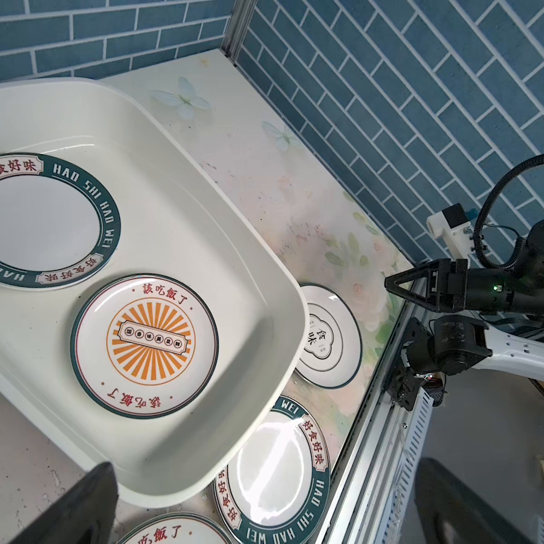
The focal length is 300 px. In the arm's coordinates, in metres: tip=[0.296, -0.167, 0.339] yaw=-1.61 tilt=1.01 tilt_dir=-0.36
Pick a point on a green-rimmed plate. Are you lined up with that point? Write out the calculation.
Green-rimmed plate: at (29, 225)
Going straight down, the gripper lands at: (137, 468)
Error right in the picture ≈ -0.170 m
Error up in the picture ≈ 0.251 m
Picture right, in the arm's axes = (cos(yaw), sin(yaw)) = (cos(-1.61), sin(-1.61)) = (-0.039, -0.999)
Picture up, in the arm's axes = (-sin(yaw), cos(yaw)) = (0.999, -0.039)
Move = error right * picture right + error up * picture up = -0.170 * (-0.039, -0.999) + 0.251 * (0.999, -0.039) = (0.257, 0.160) m
New position = tip + move = (0.296, -0.167) + (0.257, 0.160) = (0.553, -0.007) m
Distance to move = sqrt(0.257^2 + 0.160^2) = 0.303 m
Lined up (within 0.02 m)? 0.303 >= 0.02, so no
